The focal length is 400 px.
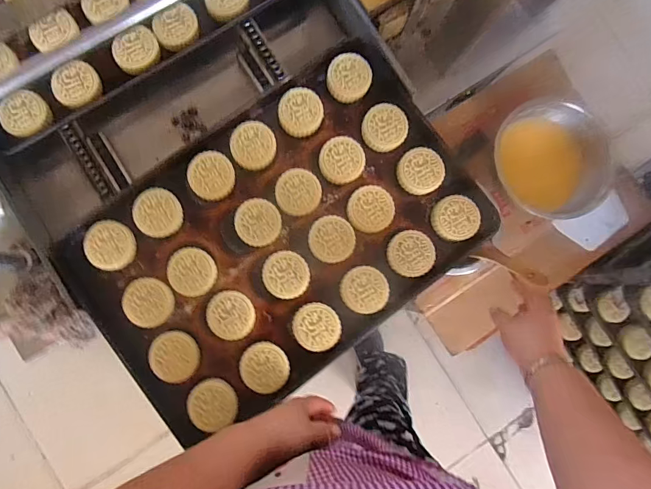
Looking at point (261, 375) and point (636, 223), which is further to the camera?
point (636, 223)

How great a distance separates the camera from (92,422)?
117.7 centimetres

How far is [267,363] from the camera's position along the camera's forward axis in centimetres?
59.0

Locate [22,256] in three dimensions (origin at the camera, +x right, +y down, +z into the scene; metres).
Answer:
(-0.475, 0.019, 0.583)

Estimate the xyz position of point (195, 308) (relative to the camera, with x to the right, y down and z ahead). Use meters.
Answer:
(-0.205, 0.100, 0.605)

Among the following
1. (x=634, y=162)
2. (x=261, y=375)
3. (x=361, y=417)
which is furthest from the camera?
(x=634, y=162)

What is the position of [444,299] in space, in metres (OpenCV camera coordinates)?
(0.233, 0.108, 0.814)

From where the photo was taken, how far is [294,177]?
62.2cm

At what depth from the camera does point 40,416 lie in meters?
1.166

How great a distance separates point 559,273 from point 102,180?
902 millimetres

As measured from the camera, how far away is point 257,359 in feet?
1.931

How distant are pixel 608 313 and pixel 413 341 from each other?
22.41 inches

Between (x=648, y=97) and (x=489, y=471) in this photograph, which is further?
(x=648, y=97)

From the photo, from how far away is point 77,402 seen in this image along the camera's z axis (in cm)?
117.9

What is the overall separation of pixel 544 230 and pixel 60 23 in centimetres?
96.8

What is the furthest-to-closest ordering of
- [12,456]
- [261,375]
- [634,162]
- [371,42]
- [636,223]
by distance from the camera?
[634,162] → [12,456] → [636,223] → [371,42] → [261,375]

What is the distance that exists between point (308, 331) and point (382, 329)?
83.1cm

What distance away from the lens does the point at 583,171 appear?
87.3 cm

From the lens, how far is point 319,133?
65.7cm

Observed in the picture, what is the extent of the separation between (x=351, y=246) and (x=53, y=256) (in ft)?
1.474

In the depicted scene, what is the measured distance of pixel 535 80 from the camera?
0.897 m

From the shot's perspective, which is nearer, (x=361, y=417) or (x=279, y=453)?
(x=279, y=453)

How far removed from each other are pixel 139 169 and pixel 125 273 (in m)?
0.171
